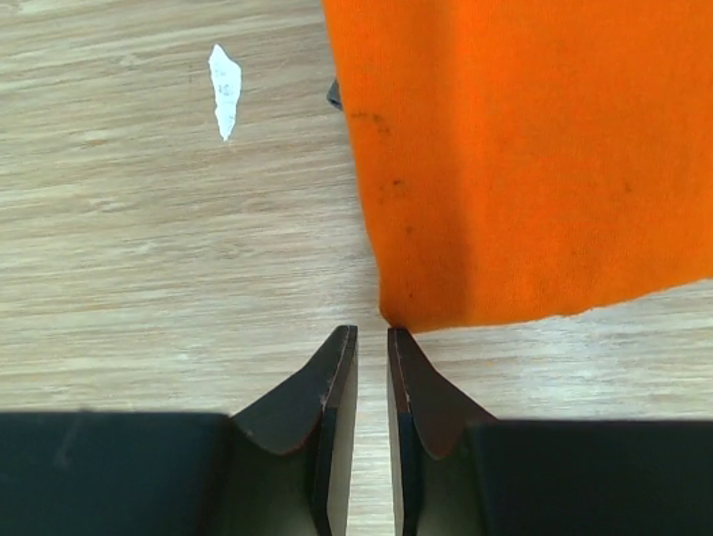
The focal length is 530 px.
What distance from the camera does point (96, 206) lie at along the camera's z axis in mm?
190

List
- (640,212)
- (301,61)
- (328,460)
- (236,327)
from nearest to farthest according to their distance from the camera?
(328,460), (640,212), (301,61), (236,327)

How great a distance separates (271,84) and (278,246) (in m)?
0.053

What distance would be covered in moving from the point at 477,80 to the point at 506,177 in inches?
1.09

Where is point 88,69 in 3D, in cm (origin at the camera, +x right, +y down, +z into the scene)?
(-9.0, -6.6, 18.2)

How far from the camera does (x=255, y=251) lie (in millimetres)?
185

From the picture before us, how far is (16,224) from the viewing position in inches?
7.73

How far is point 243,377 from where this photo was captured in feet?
0.636

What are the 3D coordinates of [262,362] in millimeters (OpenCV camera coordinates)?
(-34, 34, 192)

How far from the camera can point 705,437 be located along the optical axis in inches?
1.30

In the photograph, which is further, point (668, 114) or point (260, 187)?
point (260, 187)

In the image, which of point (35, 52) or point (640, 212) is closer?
point (640, 212)

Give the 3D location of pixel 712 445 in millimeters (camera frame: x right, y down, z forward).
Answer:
(23, 11, 33)

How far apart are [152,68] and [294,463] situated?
16.4 centimetres

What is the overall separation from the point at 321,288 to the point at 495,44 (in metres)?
0.093

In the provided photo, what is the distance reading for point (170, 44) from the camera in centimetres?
17.6

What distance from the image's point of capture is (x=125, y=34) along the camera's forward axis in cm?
17.8

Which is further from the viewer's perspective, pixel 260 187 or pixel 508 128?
pixel 260 187

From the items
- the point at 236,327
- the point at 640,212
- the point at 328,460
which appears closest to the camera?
the point at 328,460

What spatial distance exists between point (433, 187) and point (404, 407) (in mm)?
70

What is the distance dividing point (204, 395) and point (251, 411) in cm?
12.1

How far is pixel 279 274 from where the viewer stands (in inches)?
7.27

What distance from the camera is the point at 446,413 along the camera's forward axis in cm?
8.4
